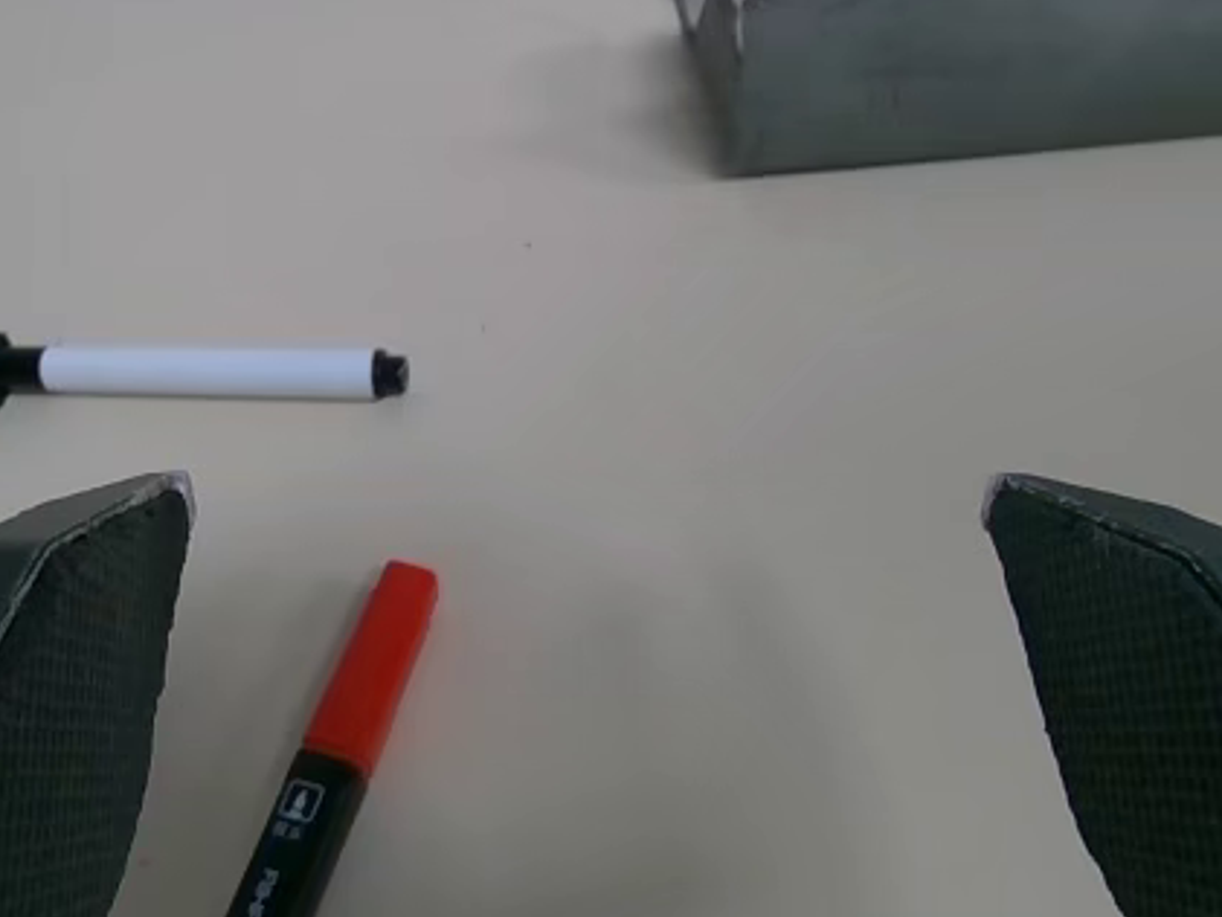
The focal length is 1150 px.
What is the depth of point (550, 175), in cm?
25.6
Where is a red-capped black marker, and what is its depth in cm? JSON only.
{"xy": [294, 840], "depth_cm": 15.5}
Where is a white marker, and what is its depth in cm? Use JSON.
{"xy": [123, 372], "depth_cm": 22.0}
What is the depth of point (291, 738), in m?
0.172
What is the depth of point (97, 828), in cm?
7.9
